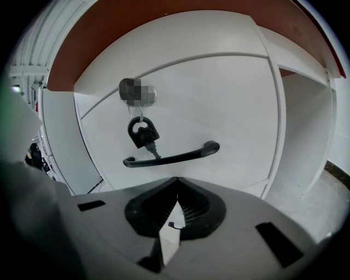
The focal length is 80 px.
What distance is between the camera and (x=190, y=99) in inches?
3.02

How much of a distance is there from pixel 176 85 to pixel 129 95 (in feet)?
0.157

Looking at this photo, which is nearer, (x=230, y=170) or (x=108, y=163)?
(x=230, y=170)

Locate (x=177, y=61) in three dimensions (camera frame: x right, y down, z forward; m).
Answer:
(0.000, -0.078, 0.066)

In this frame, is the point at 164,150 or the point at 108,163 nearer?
the point at 164,150

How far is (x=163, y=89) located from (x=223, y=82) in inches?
2.40

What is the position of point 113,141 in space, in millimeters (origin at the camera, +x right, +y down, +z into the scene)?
(-91, 5, 102)

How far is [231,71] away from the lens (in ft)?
0.203

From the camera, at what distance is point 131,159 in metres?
0.104

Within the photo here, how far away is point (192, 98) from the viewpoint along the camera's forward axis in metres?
0.076

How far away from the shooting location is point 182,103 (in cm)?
7.9

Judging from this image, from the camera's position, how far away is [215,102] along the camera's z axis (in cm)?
7.4

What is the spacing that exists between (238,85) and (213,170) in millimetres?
103

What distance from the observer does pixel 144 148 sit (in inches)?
3.85

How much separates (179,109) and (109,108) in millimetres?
96

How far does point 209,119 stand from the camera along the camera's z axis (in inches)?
3.13
